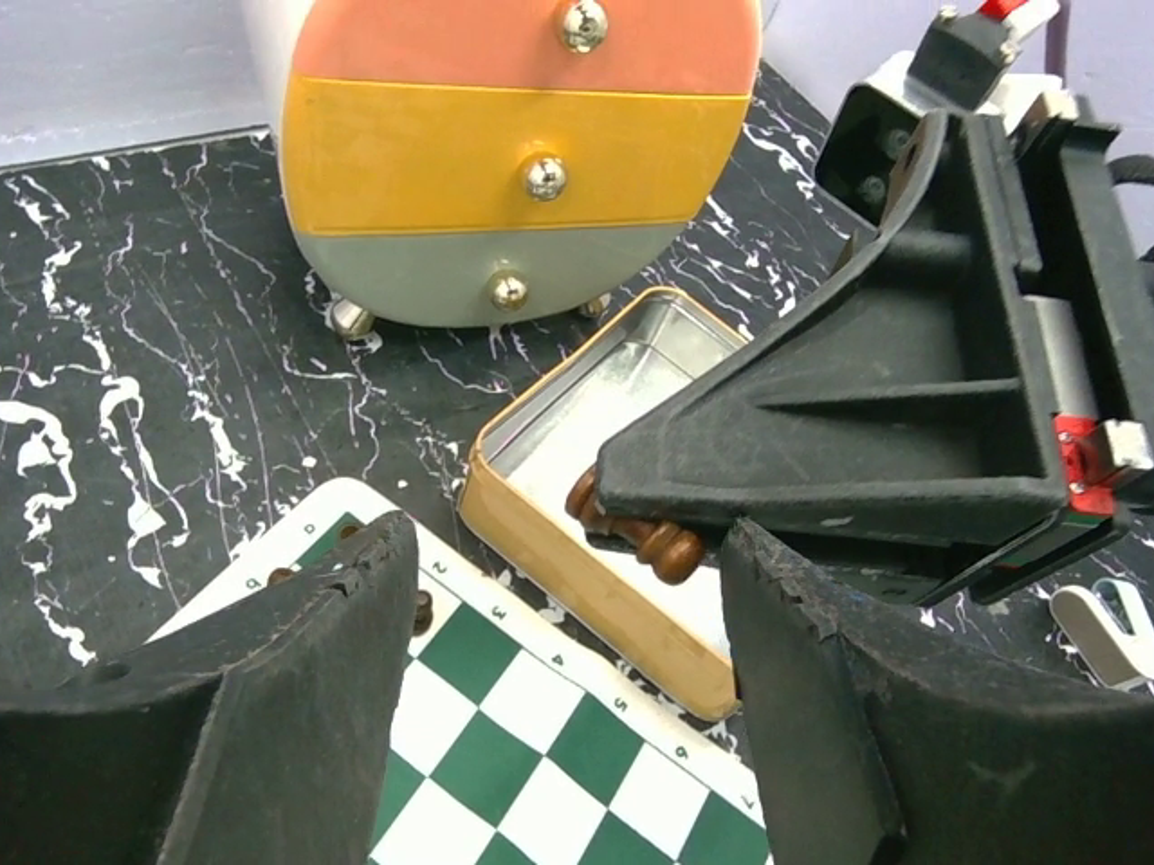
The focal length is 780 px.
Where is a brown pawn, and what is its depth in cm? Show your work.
Position in the image: (669, 548)
Edge pixels: (573, 487), (694, 568)
Span in pixels = sqrt((694 - 573)**2 + (568 - 487)**2) = 146 px
Physical span ~ 2.8 cm
Depth = focal length * physical span / span in pixels = 780 * 2.8 / 146 = 15.0 cm
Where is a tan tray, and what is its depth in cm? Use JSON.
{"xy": [664, 341], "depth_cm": 50.1}
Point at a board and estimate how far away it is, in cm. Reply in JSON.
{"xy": [547, 770], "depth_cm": 34.8}
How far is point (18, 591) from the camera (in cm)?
33.0
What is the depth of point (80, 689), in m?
0.067
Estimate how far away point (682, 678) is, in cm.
36.8
